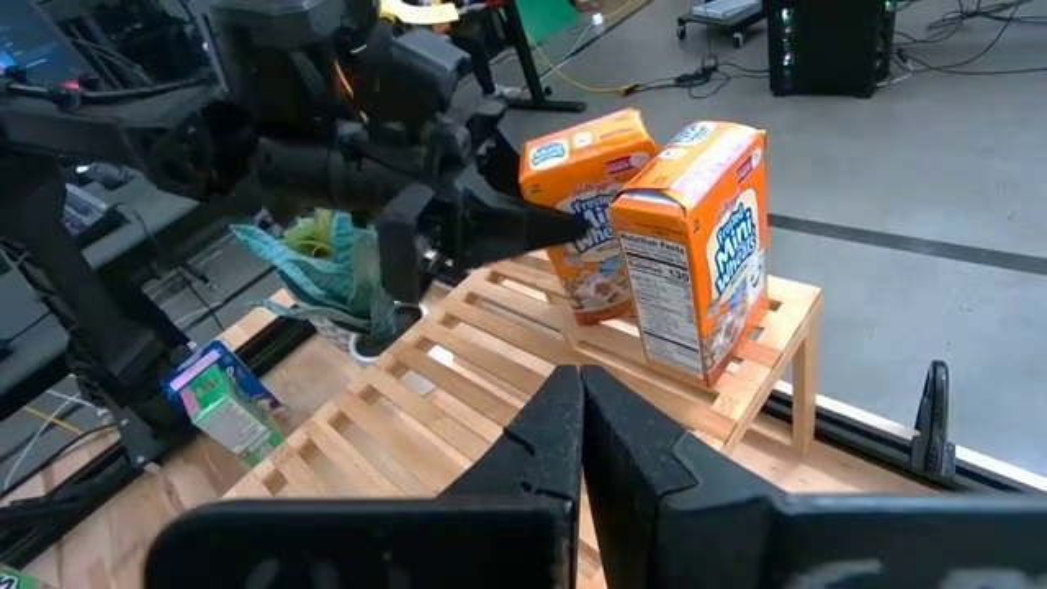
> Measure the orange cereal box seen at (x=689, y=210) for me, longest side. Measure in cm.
13.3 centimetres
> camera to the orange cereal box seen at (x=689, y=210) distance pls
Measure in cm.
22.3 centimetres
